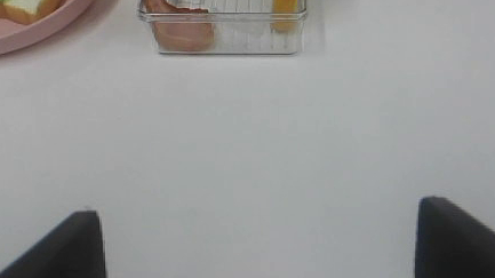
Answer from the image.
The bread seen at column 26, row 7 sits 0.42 m from the gripper's fingertips.
